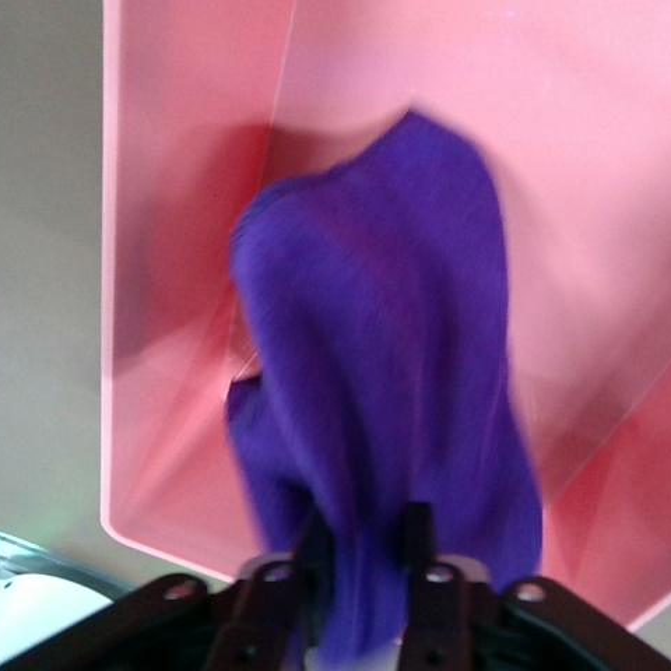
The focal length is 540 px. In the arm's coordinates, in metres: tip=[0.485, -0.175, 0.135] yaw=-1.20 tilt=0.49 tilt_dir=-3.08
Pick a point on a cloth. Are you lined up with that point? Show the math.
Cloth: at (369, 262)
Spot straight below the gripper: (376, 534)
Gap right in the image ≈ -0.008 m
Gap up in the image ≈ 0.071 m
Image right, in the arm's axes = (cos(yaw), sin(yaw)) = (cos(-1.20), sin(-1.20)) = (0.362, -0.932)
Image up, in the arm's axes = (-sin(yaw), cos(yaw)) = (0.932, 0.362)
Move = gap right * image right + gap up * image up = -0.008 * (0.362, -0.932) + 0.071 * (0.932, 0.362) = (0.063, 0.033) m
Goal = tip + move = (0.485, -0.175) + (0.063, 0.033) = (0.548, -0.142) m
Distance to move = sqrt(0.063^2 + 0.033^2) = 0.071 m
Lined up (within 0.02 m)? 0.071 >= 0.02, so no
